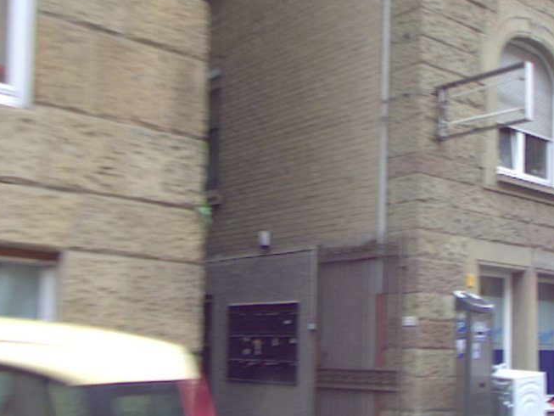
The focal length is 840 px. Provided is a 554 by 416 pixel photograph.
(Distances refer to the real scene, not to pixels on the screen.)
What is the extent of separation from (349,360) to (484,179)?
2.67 meters

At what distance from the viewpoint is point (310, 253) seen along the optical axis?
1085 cm

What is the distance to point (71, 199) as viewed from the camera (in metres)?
6.78

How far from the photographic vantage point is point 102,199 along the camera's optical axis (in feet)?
22.8

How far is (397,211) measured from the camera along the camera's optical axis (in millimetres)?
9816

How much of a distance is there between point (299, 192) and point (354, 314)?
6.32 feet

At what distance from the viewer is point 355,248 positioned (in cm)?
1019

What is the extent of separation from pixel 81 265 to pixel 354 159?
463 cm

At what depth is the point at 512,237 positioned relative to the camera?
34.6ft

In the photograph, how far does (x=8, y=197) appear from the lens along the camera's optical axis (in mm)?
6467

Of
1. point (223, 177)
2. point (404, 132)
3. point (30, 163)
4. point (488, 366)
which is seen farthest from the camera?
point (223, 177)

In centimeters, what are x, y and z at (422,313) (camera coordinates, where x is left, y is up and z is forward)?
(-164, -114, 934)

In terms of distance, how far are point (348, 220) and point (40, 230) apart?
474 centimetres

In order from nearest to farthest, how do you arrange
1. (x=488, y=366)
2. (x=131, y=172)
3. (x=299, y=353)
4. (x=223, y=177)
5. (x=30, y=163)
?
(x=30, y=163) → (x=131, y=172) → (x=488, y=366) → (x=299, y=353) → (x=223, y=177)

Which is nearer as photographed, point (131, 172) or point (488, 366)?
point (131, 172)

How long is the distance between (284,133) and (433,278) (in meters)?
3.24

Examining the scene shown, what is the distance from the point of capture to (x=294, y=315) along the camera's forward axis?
10.9 metres

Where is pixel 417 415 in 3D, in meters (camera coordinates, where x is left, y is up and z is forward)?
(-1.57, -2.21, 9.15)

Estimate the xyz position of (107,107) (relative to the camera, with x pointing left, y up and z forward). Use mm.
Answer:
(1396, 782, 7116)

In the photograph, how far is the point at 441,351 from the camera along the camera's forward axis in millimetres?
9422

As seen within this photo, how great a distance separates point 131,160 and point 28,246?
1138 millimetres

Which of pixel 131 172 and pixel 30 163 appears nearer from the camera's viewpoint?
pixel 30 163

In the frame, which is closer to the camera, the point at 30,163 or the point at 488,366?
the point at 30,163
